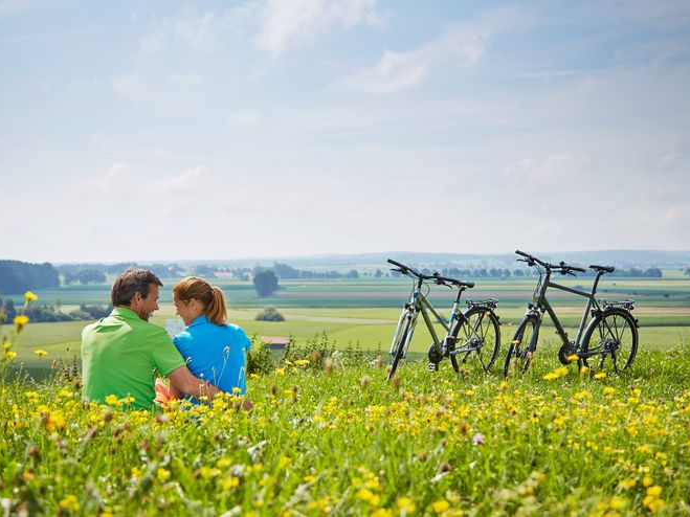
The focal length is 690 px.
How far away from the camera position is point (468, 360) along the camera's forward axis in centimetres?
1113

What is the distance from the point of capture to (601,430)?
4639 mm

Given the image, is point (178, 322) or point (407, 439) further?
point (178, 322)

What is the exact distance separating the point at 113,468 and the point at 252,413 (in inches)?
54.4

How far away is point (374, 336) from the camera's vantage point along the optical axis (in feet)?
134

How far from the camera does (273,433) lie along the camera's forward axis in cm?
455

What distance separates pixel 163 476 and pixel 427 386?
6167mm

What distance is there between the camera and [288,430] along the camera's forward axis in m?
4.62

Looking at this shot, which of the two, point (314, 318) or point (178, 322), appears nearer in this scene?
point (178, 322)

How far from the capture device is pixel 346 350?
12.7 m

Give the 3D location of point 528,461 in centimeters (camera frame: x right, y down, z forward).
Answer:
(109, 121, 413)

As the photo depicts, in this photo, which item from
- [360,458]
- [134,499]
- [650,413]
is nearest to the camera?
[134,499]

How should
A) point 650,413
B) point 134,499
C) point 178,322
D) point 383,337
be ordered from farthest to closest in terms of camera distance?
point 383,337, point 178,322, point 650,413, point 134,499

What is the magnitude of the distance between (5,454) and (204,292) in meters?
2.22

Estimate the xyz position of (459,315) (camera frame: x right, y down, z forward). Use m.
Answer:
(1.67, 0.84, 10.10)

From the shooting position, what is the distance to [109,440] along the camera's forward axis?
13.4 ft

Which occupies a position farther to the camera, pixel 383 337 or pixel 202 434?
pixel 383 337

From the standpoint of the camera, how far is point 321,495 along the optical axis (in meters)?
3.39

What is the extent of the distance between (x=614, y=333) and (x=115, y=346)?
785 centimetres

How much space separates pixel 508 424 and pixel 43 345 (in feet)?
151

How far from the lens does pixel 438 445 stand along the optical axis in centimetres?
403

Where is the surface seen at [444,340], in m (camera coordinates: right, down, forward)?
(1.43, 1.19, 9.95)

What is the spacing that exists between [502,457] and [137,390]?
2.91m
